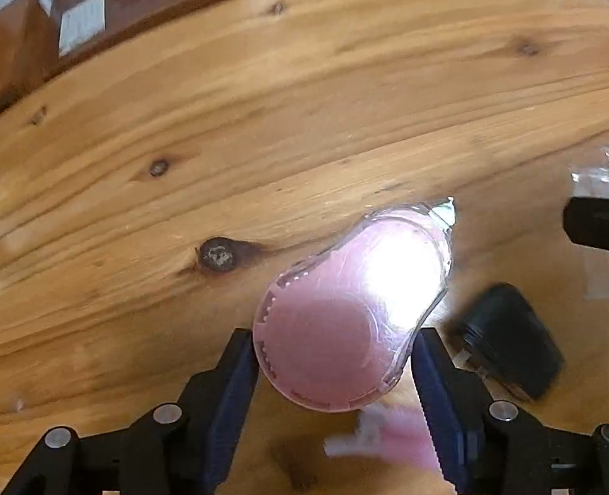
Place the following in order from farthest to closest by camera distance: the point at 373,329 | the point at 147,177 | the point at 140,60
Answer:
1. the point at 140,60
2. the point at 147,177
3. the point at 373,329

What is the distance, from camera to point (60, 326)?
198 millimetres

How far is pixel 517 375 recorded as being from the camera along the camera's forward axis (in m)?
0.149

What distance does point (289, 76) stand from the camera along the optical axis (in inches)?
9.02

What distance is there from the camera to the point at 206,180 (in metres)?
0.214

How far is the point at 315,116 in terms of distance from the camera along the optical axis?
0.219m

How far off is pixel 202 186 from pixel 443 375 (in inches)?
6.66

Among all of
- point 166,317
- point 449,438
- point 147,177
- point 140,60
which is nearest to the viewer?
point 449,438

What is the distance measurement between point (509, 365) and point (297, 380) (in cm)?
10.6

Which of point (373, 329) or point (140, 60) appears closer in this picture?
point (373, 329)

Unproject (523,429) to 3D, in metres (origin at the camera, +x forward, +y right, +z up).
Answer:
(0.064, 0.044, -0.038)

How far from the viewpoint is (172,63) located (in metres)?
0.242

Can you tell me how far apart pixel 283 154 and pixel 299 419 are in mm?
142

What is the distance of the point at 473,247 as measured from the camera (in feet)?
0.626

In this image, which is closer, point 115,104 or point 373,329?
point 373,329

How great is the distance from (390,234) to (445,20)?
22.0cm

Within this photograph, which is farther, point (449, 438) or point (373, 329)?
point (373, 329)

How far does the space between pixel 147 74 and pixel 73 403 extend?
222mm

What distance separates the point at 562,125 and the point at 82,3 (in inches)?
41.31

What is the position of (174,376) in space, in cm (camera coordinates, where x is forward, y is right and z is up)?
(18.6, -6.8, -6.7)

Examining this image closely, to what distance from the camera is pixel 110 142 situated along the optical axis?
0.228 meters

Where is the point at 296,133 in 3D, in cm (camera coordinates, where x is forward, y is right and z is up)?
(21.7, -0.5, 6.5)

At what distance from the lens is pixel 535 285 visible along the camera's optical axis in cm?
18.2
